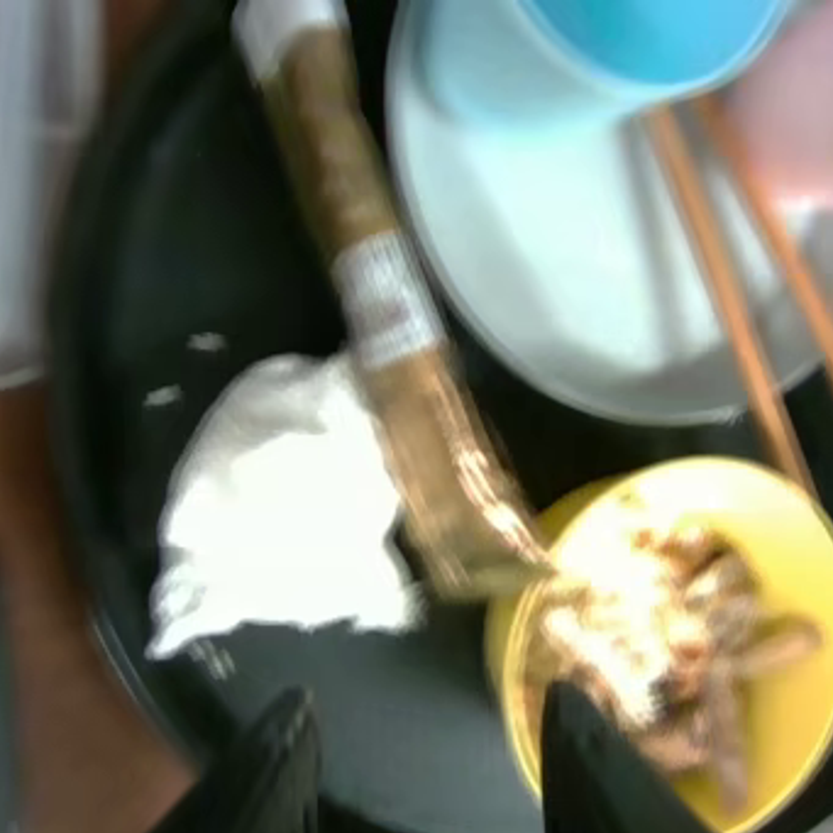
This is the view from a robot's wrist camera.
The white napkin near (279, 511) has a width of 6 cm.
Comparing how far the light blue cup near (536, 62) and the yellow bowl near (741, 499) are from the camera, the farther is the yellow bowl.
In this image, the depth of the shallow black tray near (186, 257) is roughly 23 cm.
